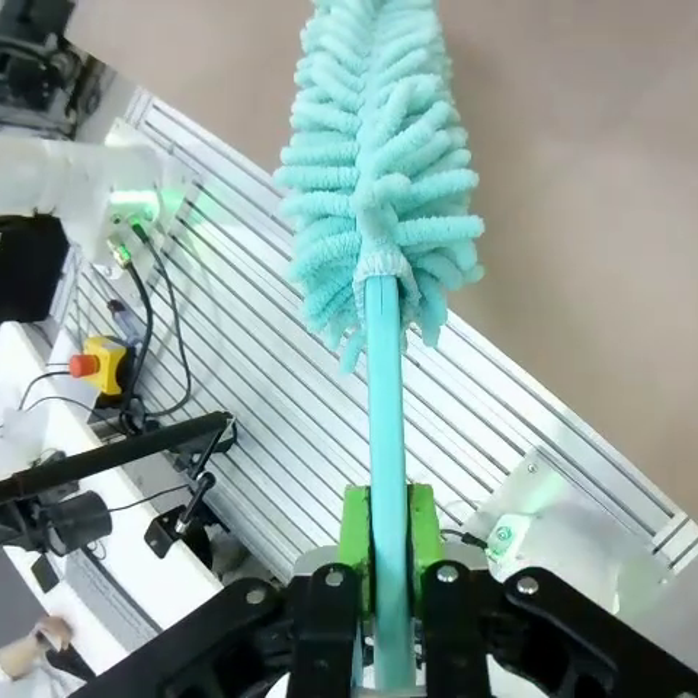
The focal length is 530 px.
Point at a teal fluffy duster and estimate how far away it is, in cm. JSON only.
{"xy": [378, 175], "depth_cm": 13.9}
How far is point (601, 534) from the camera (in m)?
0.510
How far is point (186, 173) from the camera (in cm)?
70.7
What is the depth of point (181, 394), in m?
0.779
